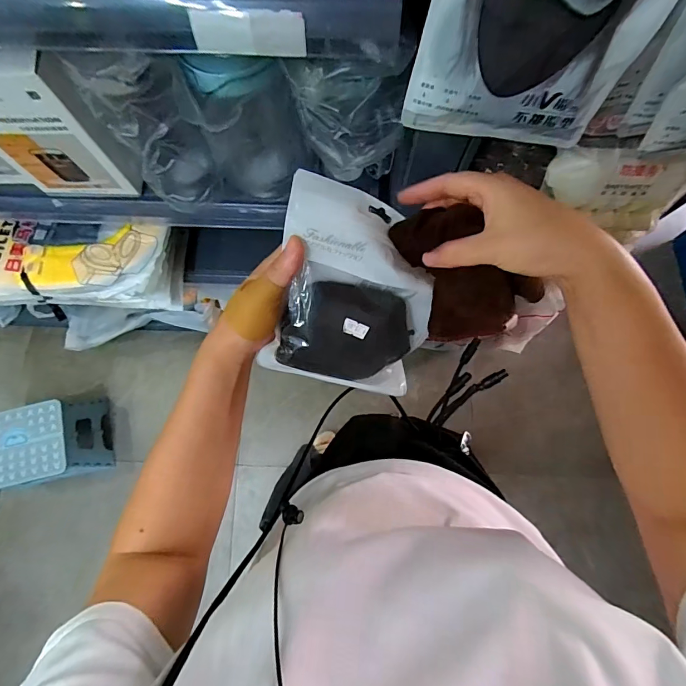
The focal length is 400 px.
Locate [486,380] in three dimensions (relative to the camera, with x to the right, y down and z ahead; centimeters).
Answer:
(15.3, 4.0, 42.2)

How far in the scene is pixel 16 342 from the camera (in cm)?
129.4

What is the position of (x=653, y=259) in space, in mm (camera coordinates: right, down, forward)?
(1245, -336, 1593)

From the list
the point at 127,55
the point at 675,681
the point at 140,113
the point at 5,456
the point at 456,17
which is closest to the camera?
the point at 675,681

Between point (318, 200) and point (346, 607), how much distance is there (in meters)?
0.248

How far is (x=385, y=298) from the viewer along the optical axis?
330 mm

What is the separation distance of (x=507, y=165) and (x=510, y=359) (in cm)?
92.1

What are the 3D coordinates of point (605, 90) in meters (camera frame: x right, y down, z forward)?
(0.200, -0.192, 0.302)

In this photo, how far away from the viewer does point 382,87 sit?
0.402 meters

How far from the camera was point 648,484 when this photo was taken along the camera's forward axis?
28.3cm

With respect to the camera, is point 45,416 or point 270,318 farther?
point 45,416

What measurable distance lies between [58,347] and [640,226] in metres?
1.523

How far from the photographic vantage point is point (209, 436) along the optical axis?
336mm

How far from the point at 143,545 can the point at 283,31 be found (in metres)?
0.428

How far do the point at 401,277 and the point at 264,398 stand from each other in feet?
3.669

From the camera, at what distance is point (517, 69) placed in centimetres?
28.6

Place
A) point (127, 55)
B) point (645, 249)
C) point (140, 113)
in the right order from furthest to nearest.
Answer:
point (645, 249), point (140, 113), point (127, 55)

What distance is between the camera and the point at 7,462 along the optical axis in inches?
42.01

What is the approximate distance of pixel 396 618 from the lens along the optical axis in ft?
0.660

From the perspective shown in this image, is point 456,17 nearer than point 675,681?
No

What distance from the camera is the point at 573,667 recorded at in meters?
0.177

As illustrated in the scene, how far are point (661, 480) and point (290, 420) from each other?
1160 mm

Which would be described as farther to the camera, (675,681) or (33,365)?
(33,365)
